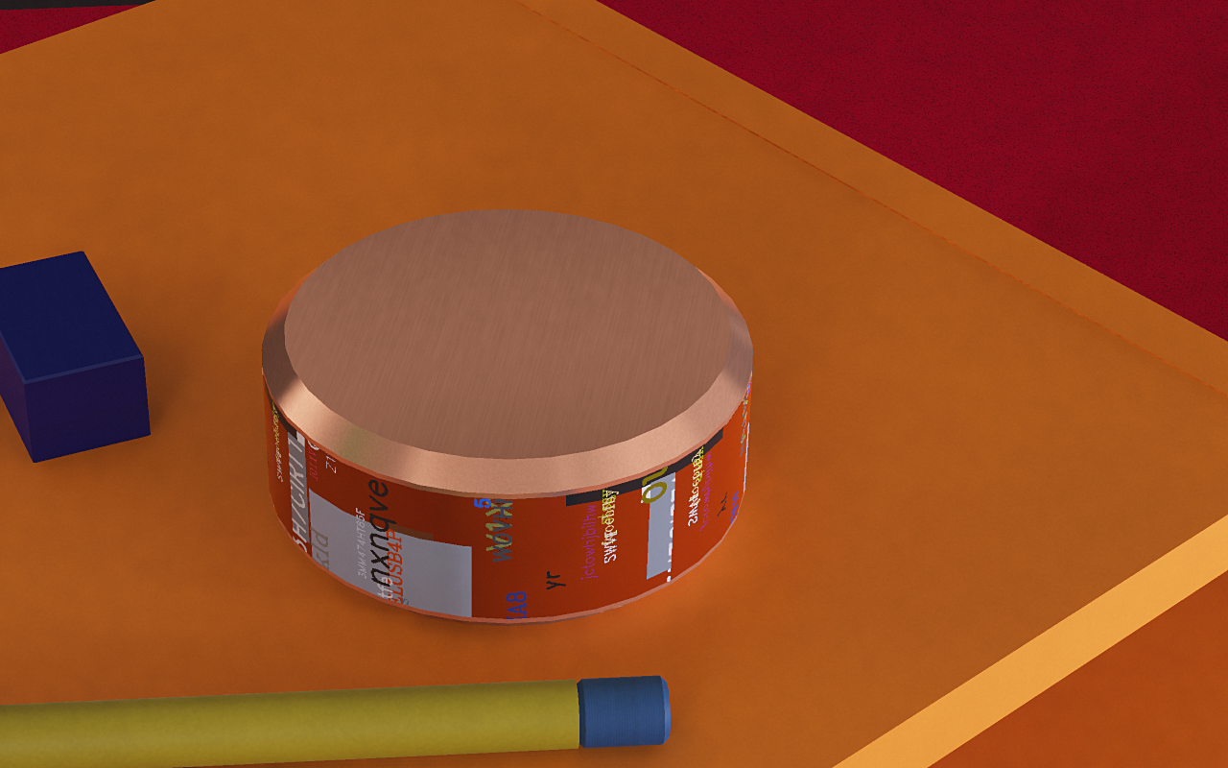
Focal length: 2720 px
Let me know whether the can at pixel (507, 416) is farther from the camera than 19 cm.
[1] No [2] Yes

[2]

How far do you reckon the can at pixel (507, 416) is from the block at pixel (67, 360)?
[1] 4.3 cm [2] 2.1 cm [3] 9.0 cm

[3]

Point (850, 747) — depth?
[1] 43.6 cm [2] 25.6 cm

[1]

